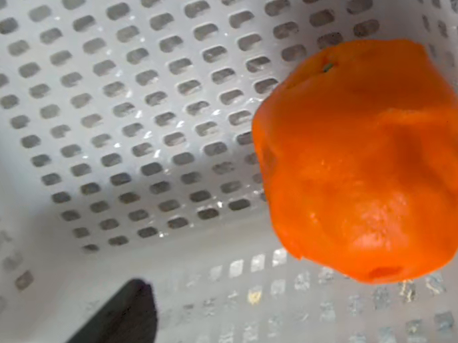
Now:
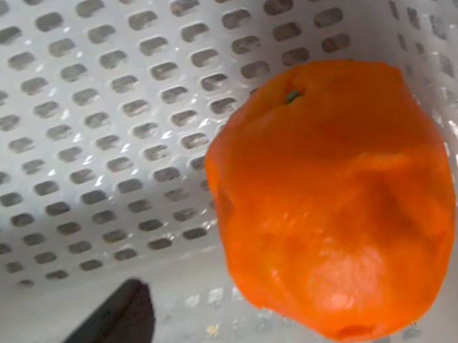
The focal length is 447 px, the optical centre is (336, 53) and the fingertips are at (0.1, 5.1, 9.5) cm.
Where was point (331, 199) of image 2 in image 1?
[361, 147]
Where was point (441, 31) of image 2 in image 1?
out of view
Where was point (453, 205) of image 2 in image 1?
out of view
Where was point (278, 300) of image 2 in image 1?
[315, 242]
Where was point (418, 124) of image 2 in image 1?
[439, 87]
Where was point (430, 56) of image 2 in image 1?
[450, 31]
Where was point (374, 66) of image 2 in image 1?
[400, 42]
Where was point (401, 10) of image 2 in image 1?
out of view
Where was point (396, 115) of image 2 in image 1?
[419, 79]
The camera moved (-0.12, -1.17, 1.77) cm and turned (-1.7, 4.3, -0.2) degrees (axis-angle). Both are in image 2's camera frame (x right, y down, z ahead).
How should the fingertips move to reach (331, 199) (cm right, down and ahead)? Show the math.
Same point in image 1: (361, 147)
Lens distortion: small
With the camera's turn undone = (361, 147) rotated by (1.7, -4.3, 0.2) degrees = (327, 133)
Shift in y = 133 − 199 = -66 px
Pixels from centre = 133 − 53 = 80 px
Depth = (focal length × move down − pixels from centre × move ahead) / shift = (447 × (-1.17) − 80 × 1.77) / (-66) = (-522.99 − 141.6) / (-66) = -664.59 / (-66) = 10.1 cm
Right of the camera ≈ -0.1 cm
Down from the camera ≈ 3.1 cm
Offset = (right, down, depth) − fingertips = (-0.1, 3.1, 10.1) − (0.1, 5.1, 9.5) = (-0.2, -2.0, 0.6) cm
Between the fingers? maybe
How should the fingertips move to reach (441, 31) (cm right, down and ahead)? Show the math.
Same point in image 1: out of view, so can't triangulate
Estimated depth ≈ 12.4 cm
Right of the camera = (x − centre x) × depth / focal length = (441 − 336) × 12.4 / 447 = 2.9 cm
Down from the camera = (y − centre y) × depth / focal length = (31 − 53) × 12.4 / 447 = -0.6 cm
Offset = (right, down, depth) − fingertips = (2.9, -0.6, 12.4) − (0.1, 5.1, 9.5) = (2.8, -5.7, 2.9) cm
Between the fingers? no
